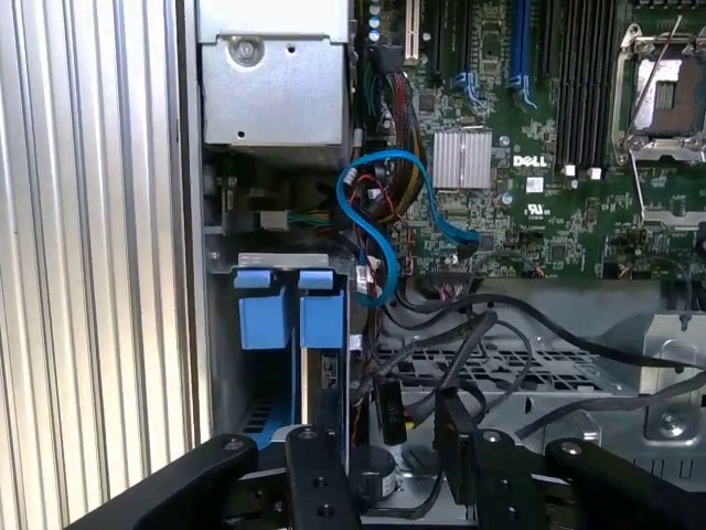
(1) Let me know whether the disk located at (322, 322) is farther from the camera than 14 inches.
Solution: no
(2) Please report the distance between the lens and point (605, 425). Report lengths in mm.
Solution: 285 millimetres or so.
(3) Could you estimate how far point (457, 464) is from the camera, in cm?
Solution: Somewhere near 11.7 centimetres.
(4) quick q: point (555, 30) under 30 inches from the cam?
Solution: yes
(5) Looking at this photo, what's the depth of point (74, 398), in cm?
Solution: It's 36.6 centimetres away.
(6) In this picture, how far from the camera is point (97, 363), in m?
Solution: About 0.365 metres.
